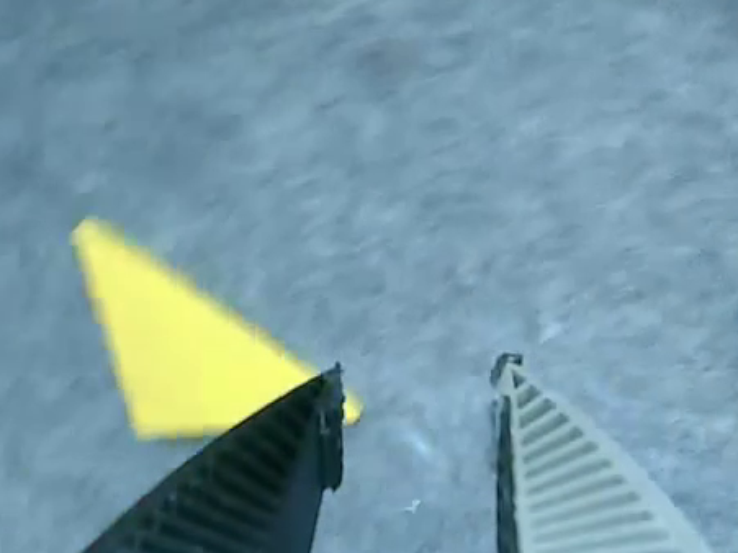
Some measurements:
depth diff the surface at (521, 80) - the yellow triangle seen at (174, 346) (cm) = -3.7
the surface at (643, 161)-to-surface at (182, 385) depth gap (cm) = 3.6
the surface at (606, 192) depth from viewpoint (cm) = 19.3
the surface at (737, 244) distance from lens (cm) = 19.4
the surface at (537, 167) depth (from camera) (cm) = 19.3
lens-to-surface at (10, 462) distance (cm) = 24.5
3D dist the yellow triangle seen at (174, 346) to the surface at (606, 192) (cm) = 13.1
